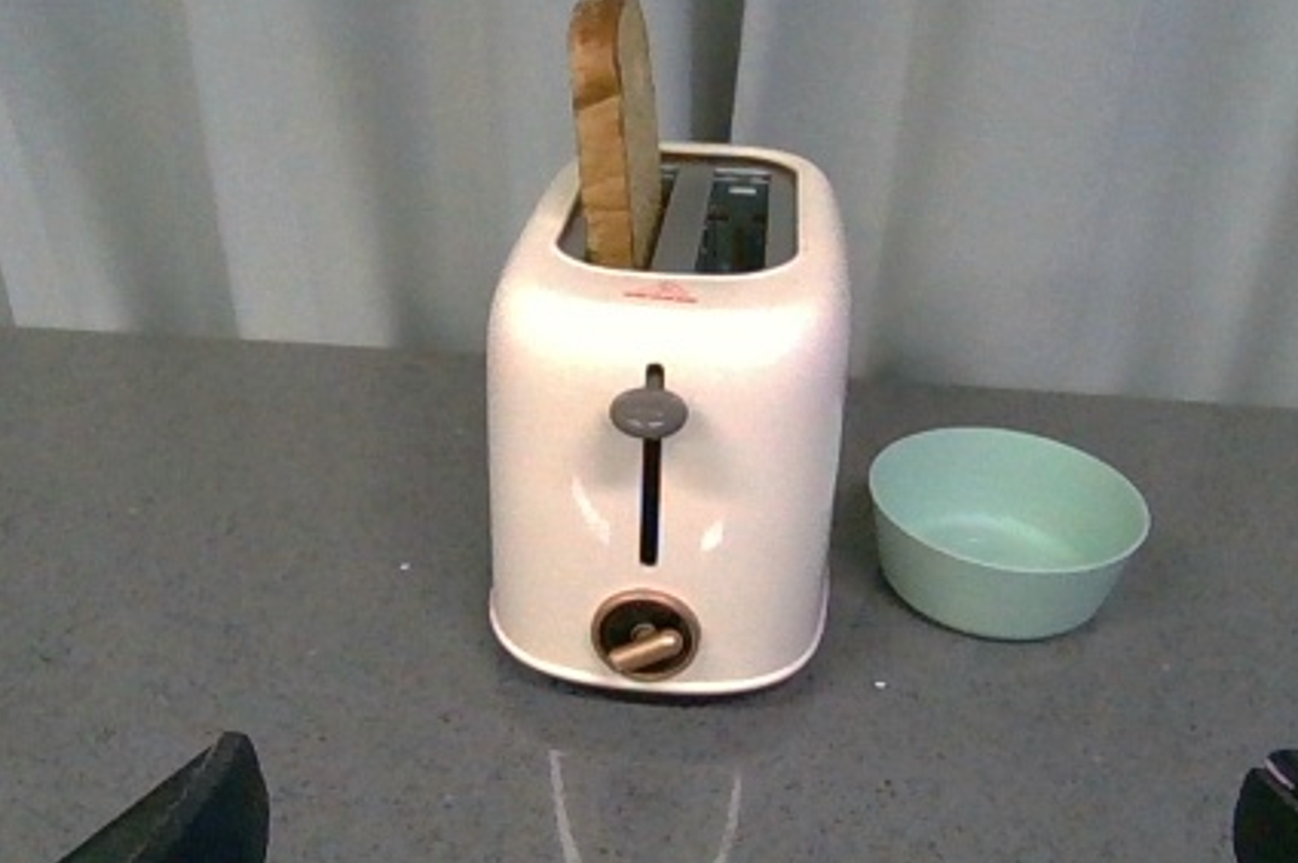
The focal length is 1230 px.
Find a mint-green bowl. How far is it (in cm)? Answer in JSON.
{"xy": [1011, 527], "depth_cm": 58.5}
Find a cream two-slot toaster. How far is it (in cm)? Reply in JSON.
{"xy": [665, 396], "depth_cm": 38.4}
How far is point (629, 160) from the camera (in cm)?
45.0
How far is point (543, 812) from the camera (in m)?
0.430
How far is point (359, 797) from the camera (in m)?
0.433
